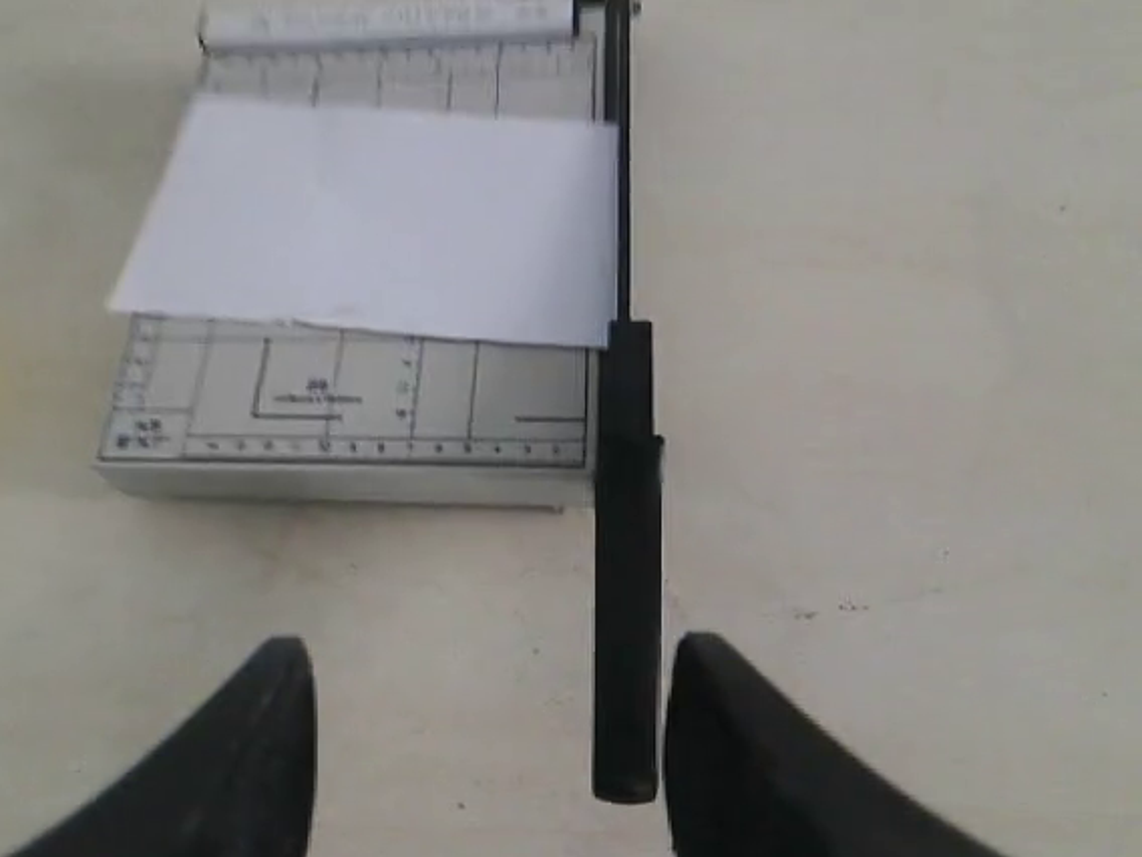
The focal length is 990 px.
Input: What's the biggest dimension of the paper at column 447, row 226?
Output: approximately 18.6 centimetres
